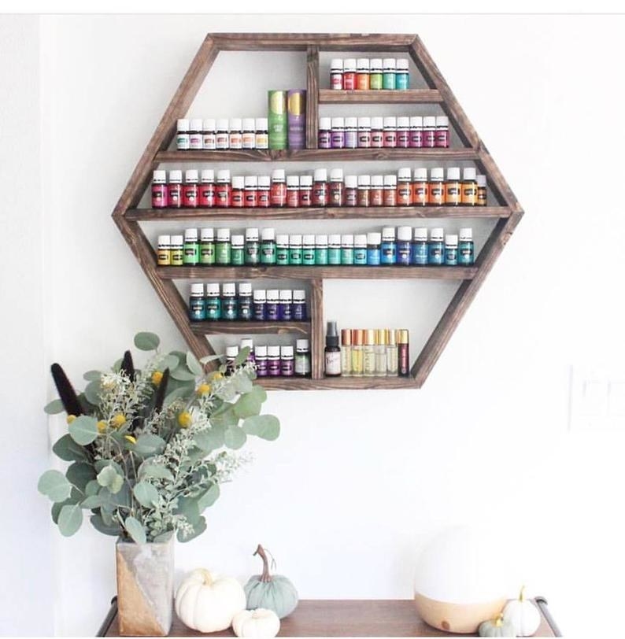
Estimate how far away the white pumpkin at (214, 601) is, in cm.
195.7
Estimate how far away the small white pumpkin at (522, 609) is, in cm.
196.1
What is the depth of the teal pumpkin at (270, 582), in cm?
203.1
